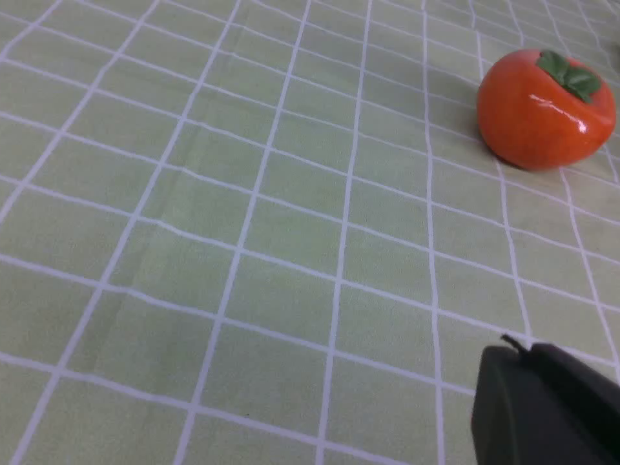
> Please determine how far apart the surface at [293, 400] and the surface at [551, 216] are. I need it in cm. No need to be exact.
21 centimetres.
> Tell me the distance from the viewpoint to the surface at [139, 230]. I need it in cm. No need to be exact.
24 centimetres.
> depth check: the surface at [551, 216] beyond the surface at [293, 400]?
Yes.
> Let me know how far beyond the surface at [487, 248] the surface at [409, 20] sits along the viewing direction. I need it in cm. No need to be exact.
17 centimetres.
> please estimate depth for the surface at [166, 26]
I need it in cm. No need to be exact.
35 centimetres.
